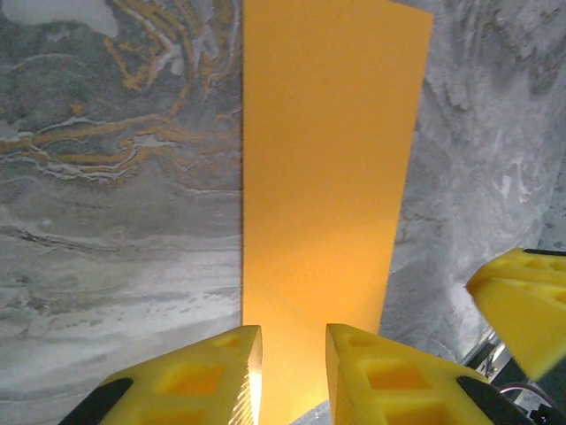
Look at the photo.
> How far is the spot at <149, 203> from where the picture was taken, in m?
Looks like 0.100 m.
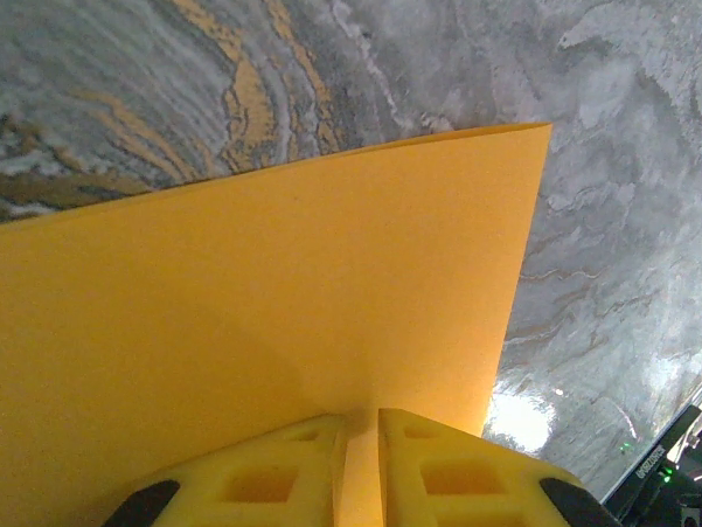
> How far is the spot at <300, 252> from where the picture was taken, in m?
Looks like 0.067 m.
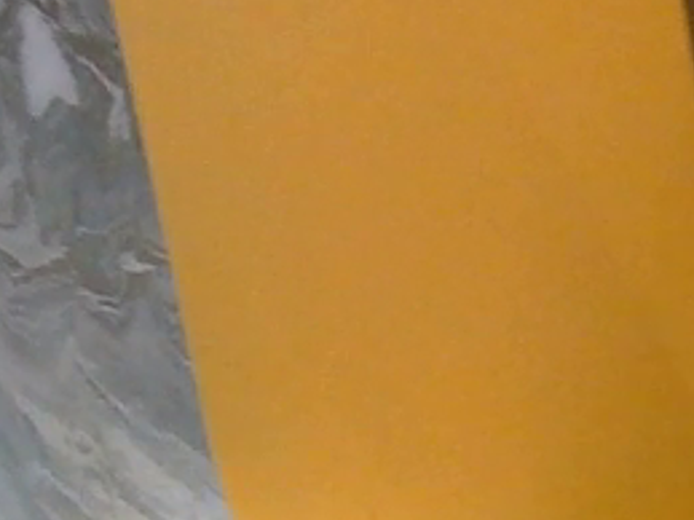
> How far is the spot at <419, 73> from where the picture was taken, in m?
Looks like 0.100 m.
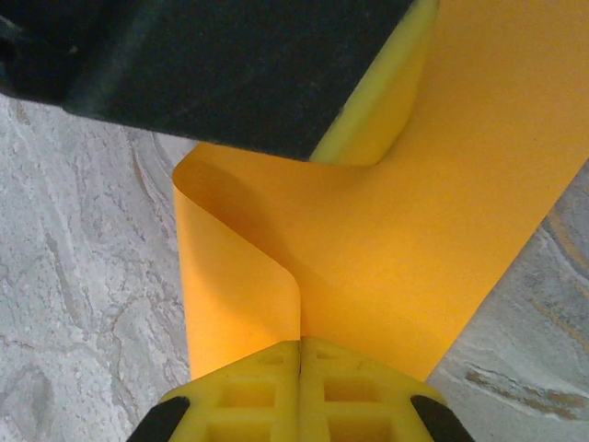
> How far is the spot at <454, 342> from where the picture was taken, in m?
Looks like 0.087 m.
